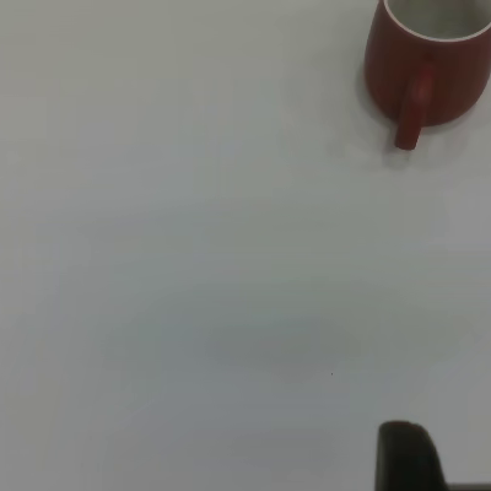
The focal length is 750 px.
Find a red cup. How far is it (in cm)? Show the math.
Position in the image: (431, 48)
Edges: (365, 74), (489, 74)
Size in pixels = 489 - 365 = 124 px
Physical size ≈ 9.0 cm
Distance = focal length * physical size / size in pixels = 750 * 9.0 / 124 = 54.4 cm
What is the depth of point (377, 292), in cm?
51.8
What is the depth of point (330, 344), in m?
0.50
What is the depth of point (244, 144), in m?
0.57
